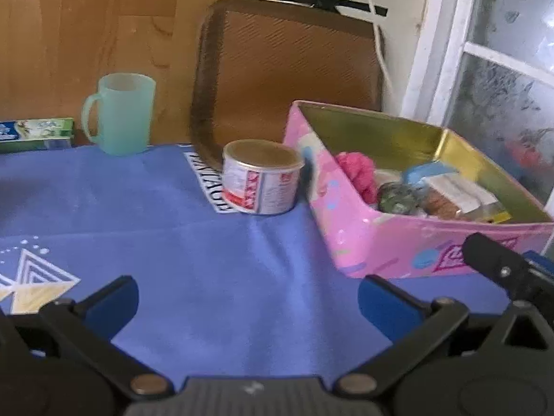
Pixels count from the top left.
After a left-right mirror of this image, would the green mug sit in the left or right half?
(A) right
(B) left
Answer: A
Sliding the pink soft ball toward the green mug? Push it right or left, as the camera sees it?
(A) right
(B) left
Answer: B
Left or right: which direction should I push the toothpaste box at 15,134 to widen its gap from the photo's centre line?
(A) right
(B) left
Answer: B
